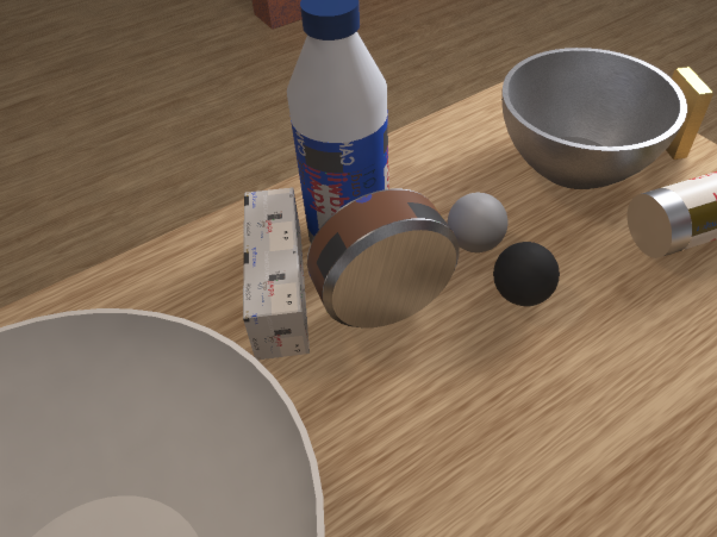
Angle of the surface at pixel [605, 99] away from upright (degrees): 29
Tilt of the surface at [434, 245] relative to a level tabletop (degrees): 90
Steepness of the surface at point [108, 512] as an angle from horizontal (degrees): 0
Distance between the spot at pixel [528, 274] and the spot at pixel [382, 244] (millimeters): 95
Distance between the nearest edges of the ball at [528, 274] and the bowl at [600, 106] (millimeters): 65
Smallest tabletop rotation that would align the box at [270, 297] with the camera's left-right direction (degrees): 84
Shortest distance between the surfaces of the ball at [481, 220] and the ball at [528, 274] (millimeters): 12
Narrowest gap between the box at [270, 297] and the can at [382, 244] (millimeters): 5
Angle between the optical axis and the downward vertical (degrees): 42
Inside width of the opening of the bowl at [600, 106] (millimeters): 117
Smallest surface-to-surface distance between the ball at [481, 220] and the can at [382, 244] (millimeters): 20
